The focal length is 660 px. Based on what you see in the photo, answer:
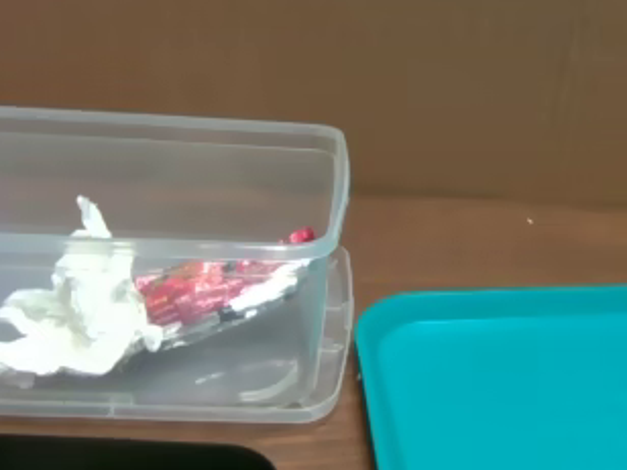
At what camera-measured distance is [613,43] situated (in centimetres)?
53.8

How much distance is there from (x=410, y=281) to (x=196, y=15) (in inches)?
10.88

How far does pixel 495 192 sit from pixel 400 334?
0.245 meters

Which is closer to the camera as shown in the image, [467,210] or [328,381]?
[328,381]

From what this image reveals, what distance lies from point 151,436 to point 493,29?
0.409m

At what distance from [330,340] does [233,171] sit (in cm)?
13.8

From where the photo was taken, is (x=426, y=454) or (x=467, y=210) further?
(x=467, y=210)

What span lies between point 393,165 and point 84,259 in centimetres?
35.0

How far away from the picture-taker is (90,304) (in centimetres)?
32.5

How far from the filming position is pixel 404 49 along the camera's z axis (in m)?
0.556

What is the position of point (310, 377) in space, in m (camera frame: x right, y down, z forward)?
(-0.001, 0.073, 0.337)

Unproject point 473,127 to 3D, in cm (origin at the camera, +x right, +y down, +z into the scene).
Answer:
(14.2, -9.5, 58.0)

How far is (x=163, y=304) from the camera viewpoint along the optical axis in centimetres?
31.2

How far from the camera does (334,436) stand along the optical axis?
13.21 inches

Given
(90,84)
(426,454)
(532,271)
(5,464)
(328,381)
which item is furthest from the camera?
(90,84)

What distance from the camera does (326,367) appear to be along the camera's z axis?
0.369 m

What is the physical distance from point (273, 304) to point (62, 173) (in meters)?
0.236

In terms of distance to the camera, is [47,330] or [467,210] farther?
[467,210]

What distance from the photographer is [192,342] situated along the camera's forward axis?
0.318m

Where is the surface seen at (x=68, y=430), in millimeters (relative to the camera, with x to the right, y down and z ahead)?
(-119, 96, 338)

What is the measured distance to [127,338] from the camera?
0.328m

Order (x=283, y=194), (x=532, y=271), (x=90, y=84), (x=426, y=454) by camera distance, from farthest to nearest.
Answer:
(x=90, y=84) → (x=532, y=271) → (x=283, y=194) → (x=426, y=454)

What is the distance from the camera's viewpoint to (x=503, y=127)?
1.894ft
